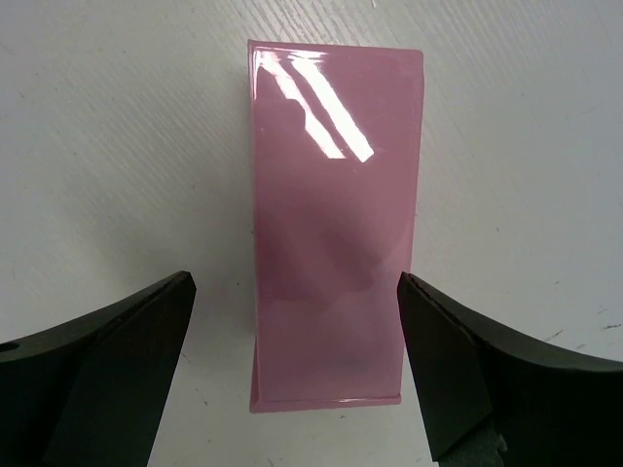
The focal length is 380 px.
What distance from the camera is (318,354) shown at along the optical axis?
0.596 feet

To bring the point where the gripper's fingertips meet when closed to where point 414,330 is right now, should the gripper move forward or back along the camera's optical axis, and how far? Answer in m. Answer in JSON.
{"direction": "back", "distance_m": 0.020}

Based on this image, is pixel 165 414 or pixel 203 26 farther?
pixel 165 414

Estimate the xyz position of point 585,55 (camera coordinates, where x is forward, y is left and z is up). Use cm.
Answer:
(22.3, -16.2, 10.8)

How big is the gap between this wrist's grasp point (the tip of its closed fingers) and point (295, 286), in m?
0.023

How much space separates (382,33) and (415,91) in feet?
0.261

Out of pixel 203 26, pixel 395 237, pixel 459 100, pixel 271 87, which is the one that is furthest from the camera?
pixel 459 100

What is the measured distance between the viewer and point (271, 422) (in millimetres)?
277

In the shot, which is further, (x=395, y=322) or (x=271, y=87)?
(x=395, y=322)

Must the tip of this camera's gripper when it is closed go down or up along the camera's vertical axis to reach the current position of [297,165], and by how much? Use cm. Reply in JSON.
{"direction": "up", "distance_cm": 4.7}

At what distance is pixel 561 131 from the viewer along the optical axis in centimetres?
23.4

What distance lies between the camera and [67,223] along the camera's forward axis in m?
0.227

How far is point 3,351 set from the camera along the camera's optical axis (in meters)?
0.076

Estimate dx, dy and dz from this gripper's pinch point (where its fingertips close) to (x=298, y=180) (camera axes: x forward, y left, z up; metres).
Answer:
(0.009, -0.001, 0.041)

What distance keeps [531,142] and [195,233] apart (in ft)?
0.710

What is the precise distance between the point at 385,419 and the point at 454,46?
0.840 ft

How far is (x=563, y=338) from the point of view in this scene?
0.905 ft

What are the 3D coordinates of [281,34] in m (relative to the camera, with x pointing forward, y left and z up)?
(0.208, 0.016, 0.112)

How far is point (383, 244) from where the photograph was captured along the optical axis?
170 mm

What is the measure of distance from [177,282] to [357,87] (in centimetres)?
10.2

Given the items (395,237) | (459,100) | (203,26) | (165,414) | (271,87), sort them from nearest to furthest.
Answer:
(271,87) → (395,237) → (203,26) → (459,100) → (165,414)

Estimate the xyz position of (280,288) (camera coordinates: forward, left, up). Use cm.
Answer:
(17.1, 1.4, -2.2)

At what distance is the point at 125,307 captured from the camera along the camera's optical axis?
0.103 meters

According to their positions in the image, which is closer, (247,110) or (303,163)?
(303,163)

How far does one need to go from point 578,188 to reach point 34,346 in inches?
11.44

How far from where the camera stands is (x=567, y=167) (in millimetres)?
241

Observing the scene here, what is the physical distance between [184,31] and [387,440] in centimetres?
30.7
